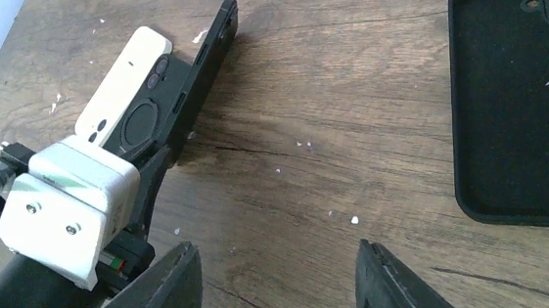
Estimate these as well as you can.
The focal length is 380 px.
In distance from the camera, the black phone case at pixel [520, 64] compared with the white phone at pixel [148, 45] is closer.
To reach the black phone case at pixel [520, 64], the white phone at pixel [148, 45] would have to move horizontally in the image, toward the right.
